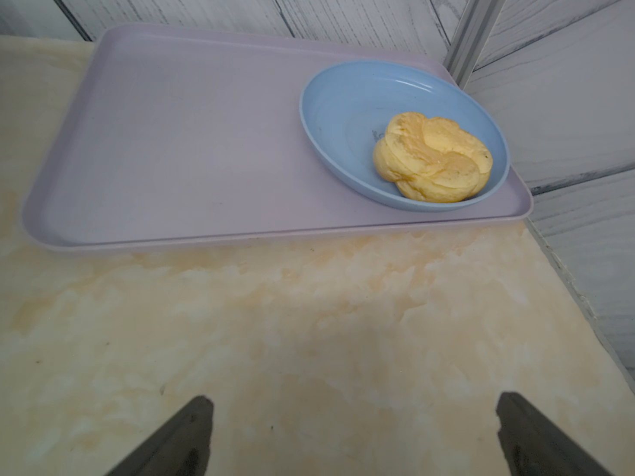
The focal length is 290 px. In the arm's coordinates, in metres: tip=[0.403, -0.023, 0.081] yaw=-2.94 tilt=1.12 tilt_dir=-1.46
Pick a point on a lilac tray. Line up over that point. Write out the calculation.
Lilac tray: at (168, 159)
Spot straight below the gripper: (329, 425)
Offset right in the picture ≈ -0.130 m
Offset up in the picture ≈ 0.151 m
Picture right, in the arm's axes = (cos(yaw), sin(yaw)) = (cos(-2.94), sin(-2.94)) = (-0.980, -0.200)
Picture up, in the arm's axes = (-sin(yaw), cos(yaw)) = (0.200, -0.980)
Move = offset right · picture right + offset up · picture up = -0.130 · (-0.980, -0.200) + 0.151 · (0.200, -0.980) = (0.158, -0.122) m
Target = tip + move = (0.403, -0.023) + (0.158, -0.122) = (0.561, -0.145) m
Length of the move = √(0.158² + (-0.122)²) = 0.200 m
Lined up already (within 0.02 m)? 0.200 ≥ 0.02, so no
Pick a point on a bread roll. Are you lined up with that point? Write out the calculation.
Bread roll: at (432, 158)
Spot straight below the gripper: (329, 425)
Offset right in the picture ≈ 0.064 m
Offset up in the picture ≈ 0.158 m
Picture right, in the arm's axes = (cos(yaw), sin(yaw)) = (cos(-2.94), sin(-2.94)) = (-0.980, -0.200)
Picture up, in the arm's axes = (-sin(yaw), cos(yaw)) = (0.200, -0.980)
Move = offset right · picture right + offset up · picture up = 0.064 · (-0.980, -0.200) + 0.158 · (0.200, -0.980) = (-0.031, -0.168) m
Target = tip + move = (0.403, -0.023) + (-0.031, -0.168) = (0.372, -0.191) m
Length of the move = √((-0.031)² + (-0.168)²) = 0.171 m
Lined up (within 0.02 m)? 0.171 ≥ 0.02, so no
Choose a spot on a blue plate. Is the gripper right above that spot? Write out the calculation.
Blue plate: at (347, 115)
Spot straight below the gripper: (329, 425)
Offset right in the picture ≈ 0.001 m
Offset up in the picture ≈ 0.237 m
Picture right, in the arm's axes = (cos(yaw), sin(yaw)) = (cos(-2.94), sin(-2.94)) = (-0.980, -0.200)
Picture up, in the arm's axes = (-sin(yaw), cos(yaw)) = (0.200, -0.980)
Move = offset right · picture right + offset up · picture up = 0.001 · (-0.980, -0.200) + 0.237 · (0.200, -0.980) = (0.046, -0.232) m
Target = tip + move = (0.403, -0.023) + (0.046, -0.232) = (0.449, -0.255) m
Length of the move = √(0.046² + (-0.232)²) = 0.237 m
Lined up (within 0.02 m)? 0.237 ≥ 0.02, so no
